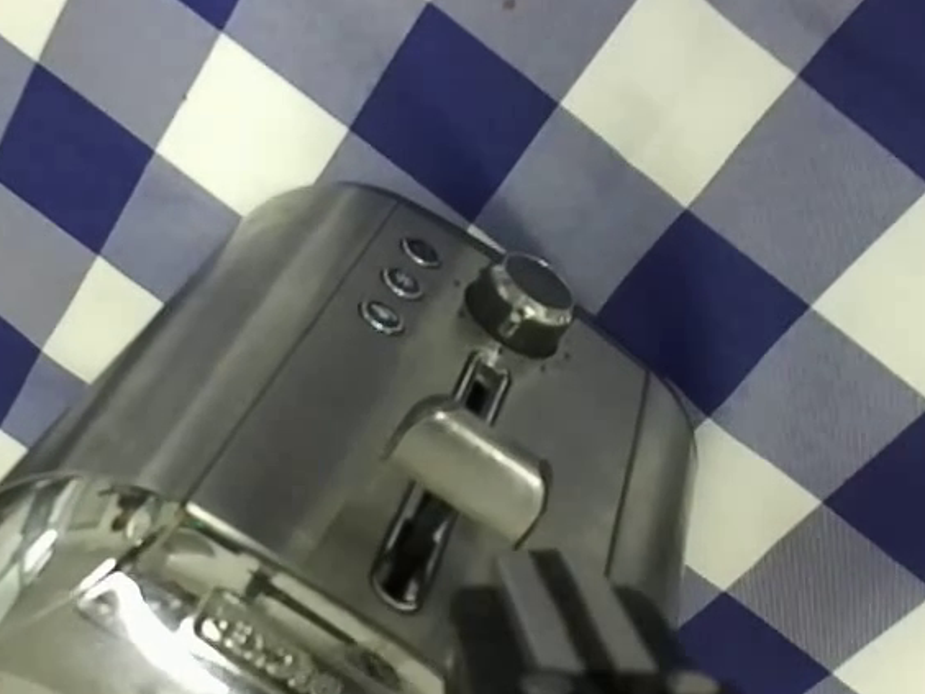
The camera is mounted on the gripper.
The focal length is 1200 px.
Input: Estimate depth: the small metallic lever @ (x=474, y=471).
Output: approximately 232 mm
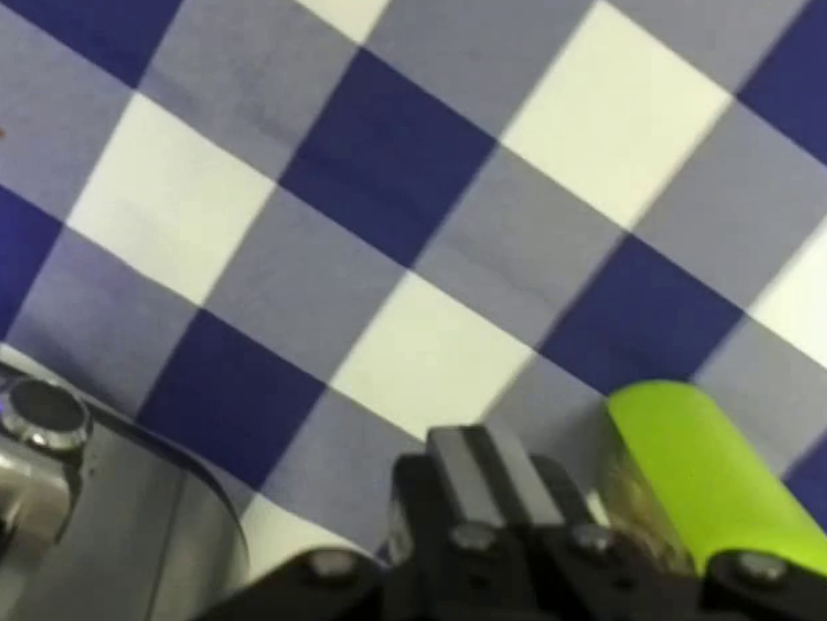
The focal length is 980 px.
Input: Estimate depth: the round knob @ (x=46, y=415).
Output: approximately 235 mm
